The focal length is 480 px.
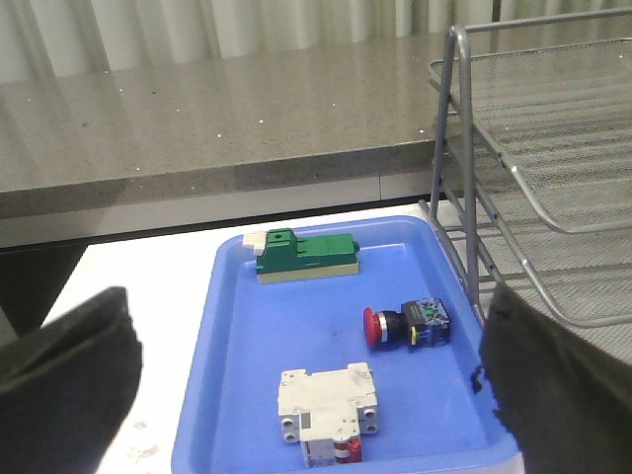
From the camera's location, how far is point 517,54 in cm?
58.8

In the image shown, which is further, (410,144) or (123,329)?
(410,144)

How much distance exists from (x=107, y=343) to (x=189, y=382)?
36.1cm

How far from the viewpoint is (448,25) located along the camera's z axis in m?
1.189

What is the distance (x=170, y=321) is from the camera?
1.736 ft

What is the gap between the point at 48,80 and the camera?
1179 mm

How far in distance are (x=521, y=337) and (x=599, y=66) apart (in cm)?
62.0

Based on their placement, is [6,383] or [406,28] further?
[406,28]

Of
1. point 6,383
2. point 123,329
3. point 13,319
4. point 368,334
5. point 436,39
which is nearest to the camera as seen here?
point 6,383

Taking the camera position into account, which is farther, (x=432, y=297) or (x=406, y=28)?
(x=406, y=28)

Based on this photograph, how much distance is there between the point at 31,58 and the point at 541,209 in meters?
1.265

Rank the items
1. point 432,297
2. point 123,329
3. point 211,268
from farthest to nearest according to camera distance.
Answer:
point 211,268 > point 432,297 > point 123,329

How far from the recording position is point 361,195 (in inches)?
26.77

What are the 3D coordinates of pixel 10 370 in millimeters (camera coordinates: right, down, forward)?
(-41, 21, 65)

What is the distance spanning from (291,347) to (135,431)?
5.99 inches

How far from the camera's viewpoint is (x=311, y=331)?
48.9 centimetres

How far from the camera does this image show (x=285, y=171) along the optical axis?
64.8 cm

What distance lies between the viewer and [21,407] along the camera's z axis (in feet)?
0.214

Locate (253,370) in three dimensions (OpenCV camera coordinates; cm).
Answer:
(-5.9, 14.5, 45.3)

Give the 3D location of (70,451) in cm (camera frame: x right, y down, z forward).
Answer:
(-3.9, 3.7, 7.7)

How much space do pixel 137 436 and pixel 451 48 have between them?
1.423ft

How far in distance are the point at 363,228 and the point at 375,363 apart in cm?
19.2

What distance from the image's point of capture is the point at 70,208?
66.0cm
